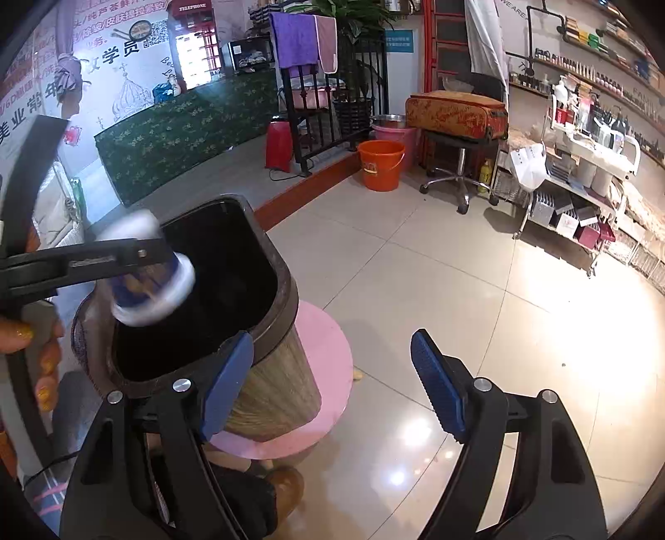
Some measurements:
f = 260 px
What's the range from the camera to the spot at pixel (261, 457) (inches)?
13.0 inches
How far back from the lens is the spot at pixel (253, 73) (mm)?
1872 millimeters
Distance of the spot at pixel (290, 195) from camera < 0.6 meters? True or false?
false
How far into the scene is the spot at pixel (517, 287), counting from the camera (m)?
0.857 meters
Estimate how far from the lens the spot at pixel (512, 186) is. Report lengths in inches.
47.4 inches
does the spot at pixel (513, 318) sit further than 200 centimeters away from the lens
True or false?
false
